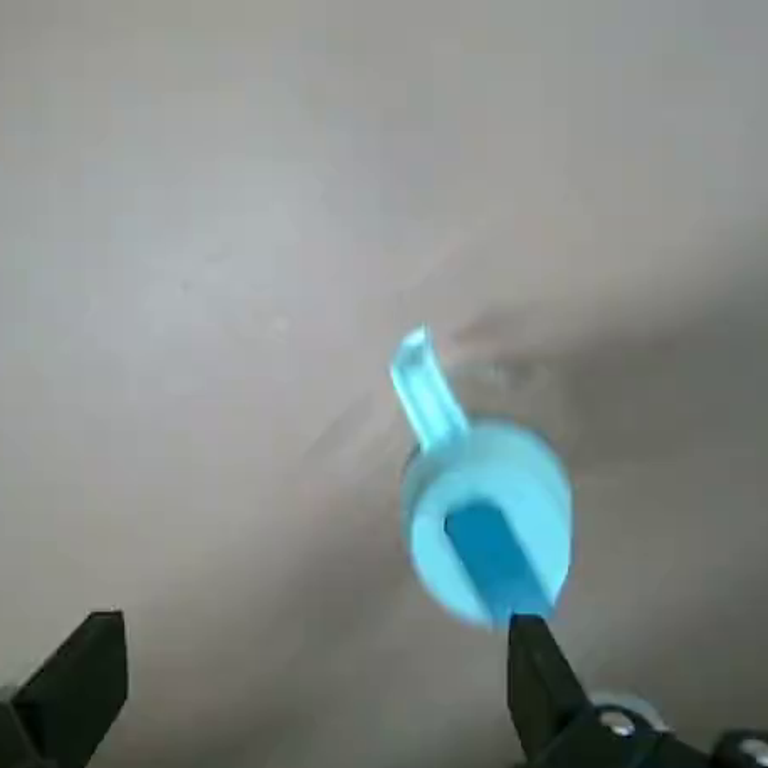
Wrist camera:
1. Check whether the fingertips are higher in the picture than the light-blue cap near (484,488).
No.
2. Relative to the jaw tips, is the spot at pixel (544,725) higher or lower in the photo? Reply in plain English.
The spot at pixel (544,725) is lower in the photo.
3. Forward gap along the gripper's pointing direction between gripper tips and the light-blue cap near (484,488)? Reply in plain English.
Moving straight along its axis, the tool tip reaches the level of the light-blue cap near (484,488) after 9.6 centimetres.
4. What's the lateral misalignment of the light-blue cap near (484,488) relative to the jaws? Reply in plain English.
Taken left-right from the claw, the light-blue cap near (484,488) is located 5.6 centimetres to the right.
